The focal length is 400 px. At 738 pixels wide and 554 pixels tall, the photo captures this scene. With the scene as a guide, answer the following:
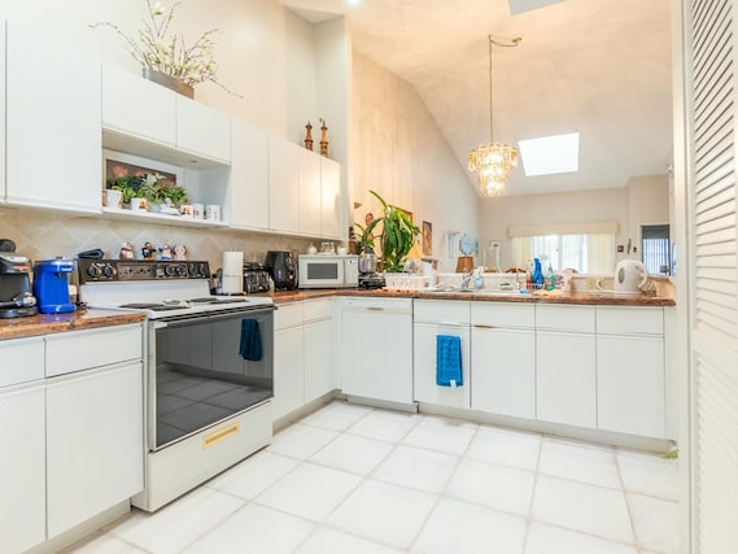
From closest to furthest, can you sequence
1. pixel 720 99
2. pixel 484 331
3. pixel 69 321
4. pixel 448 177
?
pixel 720 99 < pixel 69 321 < pixel 484 331 < pixel 448 177

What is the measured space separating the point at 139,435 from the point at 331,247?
2.29m

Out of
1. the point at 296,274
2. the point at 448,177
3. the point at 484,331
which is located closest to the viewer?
the point at 484,331

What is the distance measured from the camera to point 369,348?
303 centimetres

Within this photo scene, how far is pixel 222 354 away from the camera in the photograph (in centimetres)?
203

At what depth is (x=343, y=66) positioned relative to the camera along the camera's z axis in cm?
379

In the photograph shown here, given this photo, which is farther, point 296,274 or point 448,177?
point 448,177

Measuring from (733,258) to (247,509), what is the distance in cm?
194

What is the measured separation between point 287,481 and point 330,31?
151 inches

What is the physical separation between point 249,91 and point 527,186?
712 centimetres

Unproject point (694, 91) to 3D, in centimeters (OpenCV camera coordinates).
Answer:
(96, -55, 123)

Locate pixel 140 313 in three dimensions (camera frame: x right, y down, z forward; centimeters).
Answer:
(-98, 16, 170)

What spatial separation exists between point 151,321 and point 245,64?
2.35m

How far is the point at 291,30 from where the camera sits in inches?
143

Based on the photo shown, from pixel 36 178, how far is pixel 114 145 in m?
0.58

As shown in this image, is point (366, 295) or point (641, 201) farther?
point (641, 201)

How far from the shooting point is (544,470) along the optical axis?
2168 millimetres

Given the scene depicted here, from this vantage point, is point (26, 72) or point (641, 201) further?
point (641, 201)

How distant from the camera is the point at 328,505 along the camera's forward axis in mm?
1823

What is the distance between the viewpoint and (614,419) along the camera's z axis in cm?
240

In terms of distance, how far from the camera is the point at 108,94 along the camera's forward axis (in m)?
1.89

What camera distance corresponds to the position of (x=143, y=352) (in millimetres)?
1709

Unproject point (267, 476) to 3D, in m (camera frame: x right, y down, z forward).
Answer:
(-0.52, 1.03, 2.06)
